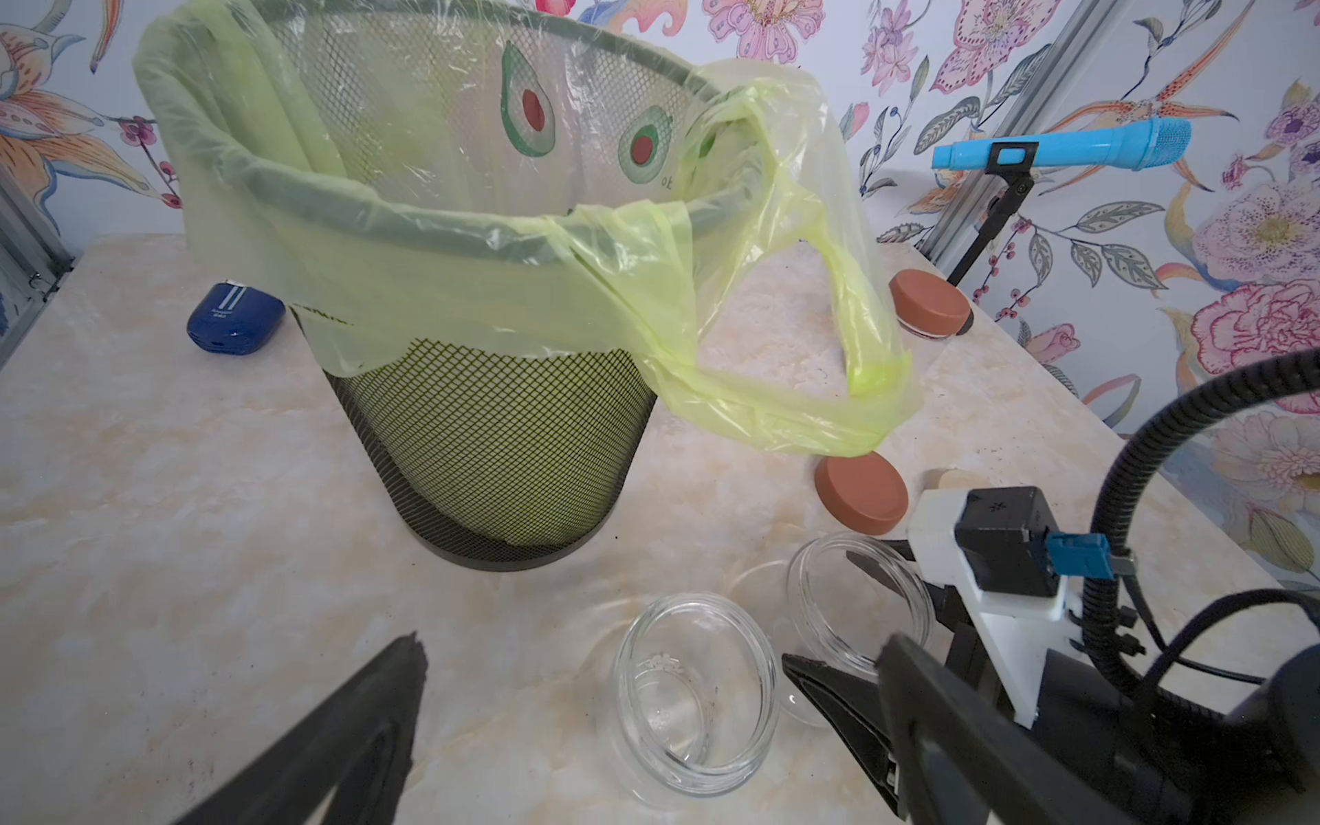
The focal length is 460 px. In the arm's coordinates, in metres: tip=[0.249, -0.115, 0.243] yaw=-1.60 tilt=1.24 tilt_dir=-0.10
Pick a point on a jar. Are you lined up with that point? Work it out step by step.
Jar: pixel (689, 714)
Spot straight below the gripper: (570, 797)
Offset right in the picture ≈ 0.073 m
Offset up in the picture ≈ 0.041 m
Picture right, in the arm's axes = (cos(yaw), sin(yaw)) = (cos(-1.60), sin(-1.60)) = (-0.029, -1.000)
Picture up, in the arm's axes = (-sin(yaw), cos(yaw)) = (1.000, -0.029)
Move = offset right × picture right + offset up × picture up = 0.073 × (-0.029, -1.000) + 0.041 × (1.000, -0.029) = (0.039, -0.074) m
Goal = tip + move = (0.249, -0.115) + (0.039, -0.074) = (0.288, -0.189) m
Length of the move = √(0.039² + (-0.074)²) = 0.084 m
Lined up (within 0.02 m)? 0.084 ≥ 0.02, so no
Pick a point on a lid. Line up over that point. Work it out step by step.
Lid: pixel (859, 485)
Spot straight below the gripper: (570, 797)
Offset right in the picture ≈ 0.238 m
Offset up in the picture ≈ 0.214 m
Picture right, in the arm's axes = (cos(yaw), sin(yaw)) = (cos(-1.60), sin(-1.60)) = (-0.029, -1.000)
Picture up, in the arm's axes = (-sin(yaw), cos(yaw)) = (1.000, -0.029)
Move = offset right × picture right + offset up × picture up = 0.238 × (-0.029, -1.000) + 0.214 × (1.000, -0.029) = (0.207, -0.244) m
Goal = tip + move = (0.249, -0.115) + (0.207, -0.244) = (0.456, -0.359) m
Length of the move = √(0.207² + (-0.244)²) = 0.320 m
Lined up before moving (within 0.02 m)? 0.320 ≥ 0.02, so no
